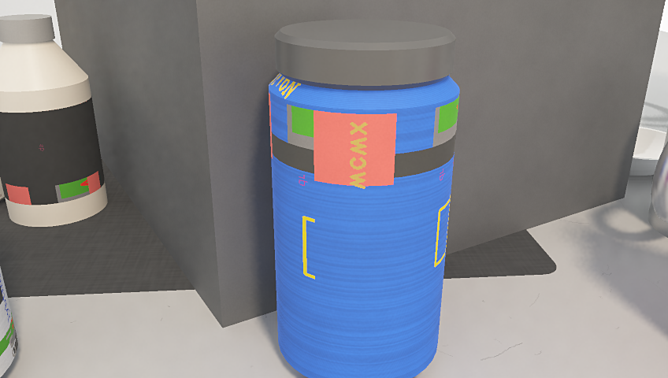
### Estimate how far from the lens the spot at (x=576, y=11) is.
It's 13.0 inches away.

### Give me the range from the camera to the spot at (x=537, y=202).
Depth: 14.6 inches.

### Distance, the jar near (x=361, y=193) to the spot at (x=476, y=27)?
Around 5.6 inches.

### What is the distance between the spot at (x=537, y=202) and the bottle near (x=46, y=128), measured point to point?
Best guess: 11.8 inches.

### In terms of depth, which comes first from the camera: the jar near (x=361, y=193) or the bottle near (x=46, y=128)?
the jar

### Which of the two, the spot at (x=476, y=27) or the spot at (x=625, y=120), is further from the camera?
Looks like the spot at (x=625, y=120).

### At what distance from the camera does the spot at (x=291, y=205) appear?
I'd estimate 8.4 inches.

